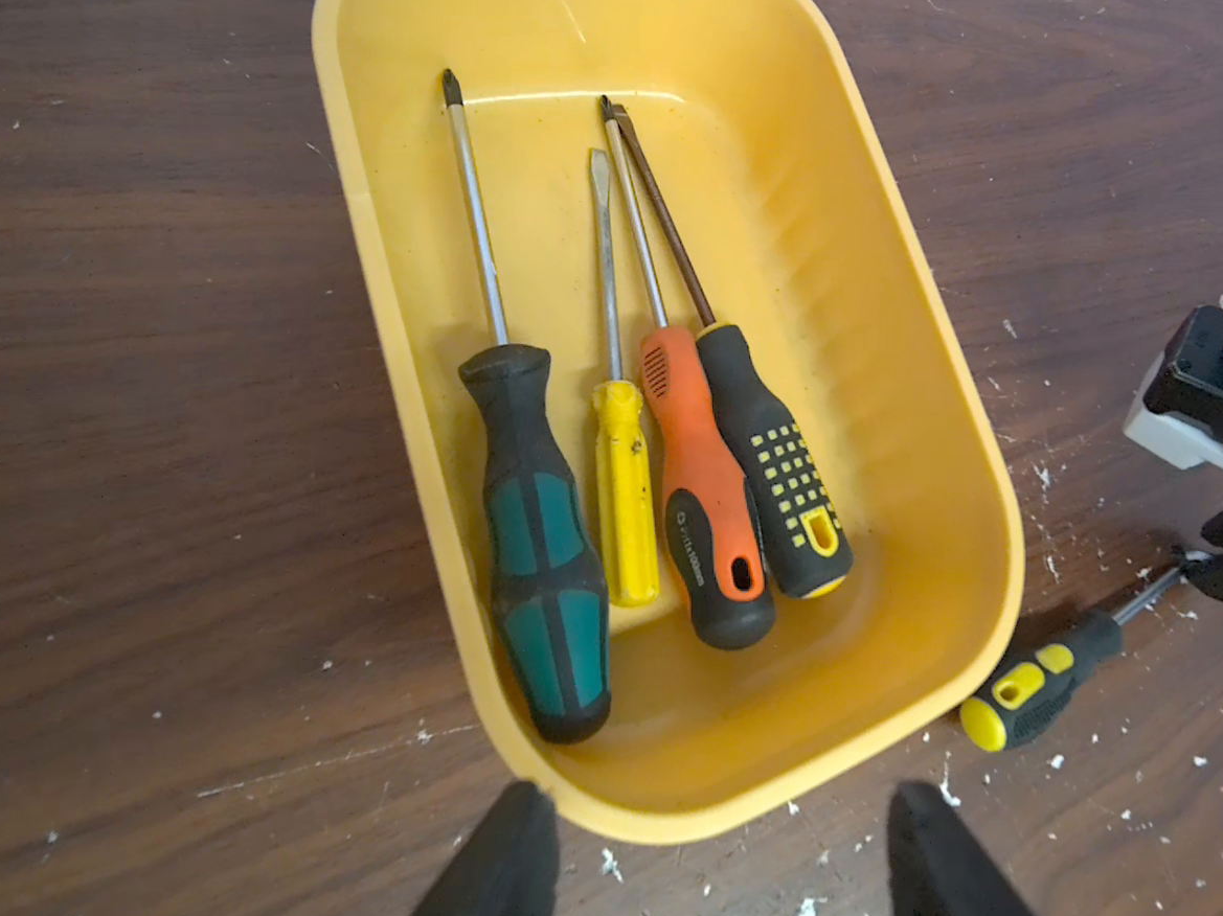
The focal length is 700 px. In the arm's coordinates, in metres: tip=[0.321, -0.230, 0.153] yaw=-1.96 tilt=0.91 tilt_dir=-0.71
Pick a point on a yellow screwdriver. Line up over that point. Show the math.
Yellow screwdriver: pixel (625, 501)
Spot straight below the gripper: (560, 739)
Gap right in the picture ≈ 0.015 m
Gap up in the picture ≈ 0.063 m
Picture right, in the arm's axes = (cos(yaw), sin(yaw)) = (cos(-1.96), sin(-1.96)) = (-0.379, -0.925)
Picture up, in the arm's axes = (-sin(yaw), cos(yaw)) = (0.925, -0.379)
Move = gap right × picture right + gap up × picture up = 0.015 × (-0.379, -0.925) + 0.063 × (0.925, -0.379) = (0.053, -0.038) m
Goal = tip + move = (0.321, -0.230) + (0.053, -0.038) = (0.374, -0.268) m
Distance to move = √(0.053² + (-0.038)²) = 0.065 m
Lined up already (within 0.02 m)? 0.065 ≥ 0.02, so no
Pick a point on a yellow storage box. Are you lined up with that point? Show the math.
Yellow storage box: pixel (562, 8)
Spot straight below the gripper: (560, 739)
Gap right in the picture ≈ -0.020 m
Gap up in the picture ≈ 0.222 m
Picture right, in the arm's axes = (cos(yaw), sin(yaw)) = (cos(-1.96), sin(-1.96)) = (-0.379, -0.925)
Picture up, in the arm's axes = (-sin(yaw), cos(yaw)) = (0.925, -0.379)
Move = gap right × picture right + gap up × picture up = -0.020 × (-0.379, -0.925) + 0.222 × (0.925, -0.379) = (0.213, -0.066) m
Goal = tip + move = (0.321, -0.230) + (0.213, -0.066) = (0.534, -0.296) m
Distance to move = √(0.213² + (-0.066)²) = 0.223 m
Lined up (within 0.02 m)? 0.223 ≥ 0.02, so no
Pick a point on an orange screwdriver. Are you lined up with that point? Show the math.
Orange screwdriver: pixel (708, 509)
Spot straight below the gripper: (560, 739)
Gap right in the picture ≈ 0.039 m
Gap up in the picture ≈ 0.059 m
Picture right, in the arm's axes = (cos(yaw), sin(yaw)) = (cos(-1.96), sin(-1.96)) = (-0.379, -0.925)
Picture up, in the arm's axes = (-sin(yaw), cos(yaw)) = (0.925, -0.379)
Move = gap right × picture right + gap up × picture up = 0.039 × (-0.379, -0.925) + 0.059 × (0.925, -0.379) = (0.040, -0.058) m
Goal = tip + move = (0.321, -0.230) + (0.040, -0.058) = (0.361, -0.288) m
Distance to move = √(0.040² + (-0.058)²) = 0.070 m
Lined up (within 0.02 m)? 0.070 ≥ 0.02, so no
